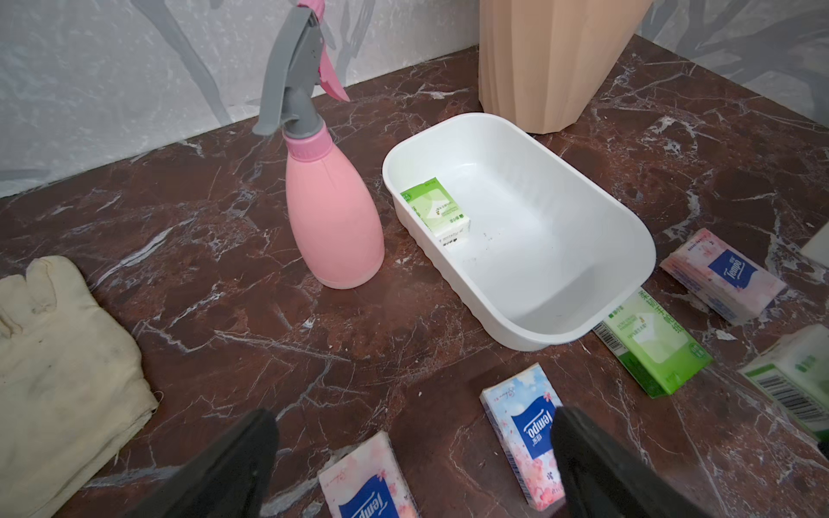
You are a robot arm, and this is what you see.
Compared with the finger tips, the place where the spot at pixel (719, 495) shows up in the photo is lower.
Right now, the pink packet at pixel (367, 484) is 13.8 centimeters from the gripper tips.
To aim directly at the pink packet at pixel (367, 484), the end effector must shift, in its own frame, down.
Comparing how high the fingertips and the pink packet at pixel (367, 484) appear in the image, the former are higher.
